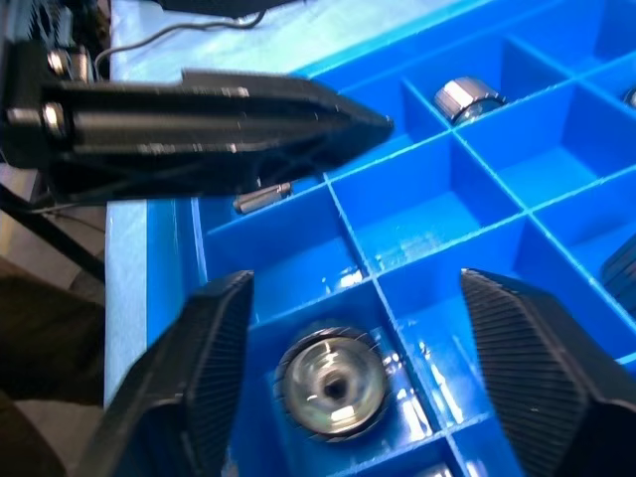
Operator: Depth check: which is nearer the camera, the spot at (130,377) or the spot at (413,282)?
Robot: The spot at (130,377)
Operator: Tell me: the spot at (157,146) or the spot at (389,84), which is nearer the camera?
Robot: The spot at (157,146)
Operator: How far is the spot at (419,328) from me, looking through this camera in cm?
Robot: 16.4 cm
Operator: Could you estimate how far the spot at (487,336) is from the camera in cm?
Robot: 9.0 cm
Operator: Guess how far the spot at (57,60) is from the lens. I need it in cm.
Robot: 8.8 cm
